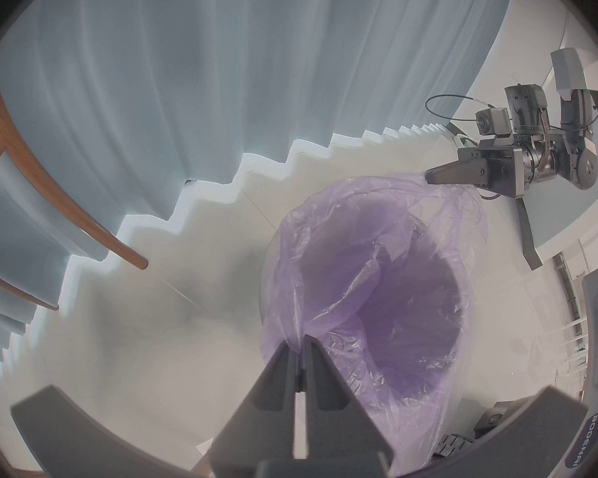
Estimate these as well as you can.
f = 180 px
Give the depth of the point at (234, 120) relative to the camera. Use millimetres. The camera is 371 millimetres from the point at (234, 120).
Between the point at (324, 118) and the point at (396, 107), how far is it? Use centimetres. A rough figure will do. Approximately 48 centimetres.
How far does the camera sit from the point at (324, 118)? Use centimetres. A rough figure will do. I'd estimate 54 centimetres.
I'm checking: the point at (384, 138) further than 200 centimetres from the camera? No.
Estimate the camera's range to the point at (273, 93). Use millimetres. The depth is 363 millimetres.
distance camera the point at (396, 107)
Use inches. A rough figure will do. The depth is 27 inches.
